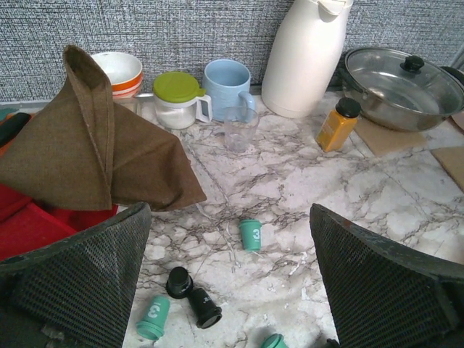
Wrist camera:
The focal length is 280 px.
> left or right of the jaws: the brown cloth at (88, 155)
Left.
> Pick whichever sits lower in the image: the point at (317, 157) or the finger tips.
The finger tips.
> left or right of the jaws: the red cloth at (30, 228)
Left.
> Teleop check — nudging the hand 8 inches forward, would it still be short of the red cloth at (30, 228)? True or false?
False.
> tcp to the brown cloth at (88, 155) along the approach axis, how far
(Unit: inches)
Around 8.1 inches.
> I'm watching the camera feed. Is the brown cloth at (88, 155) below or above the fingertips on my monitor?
Above.
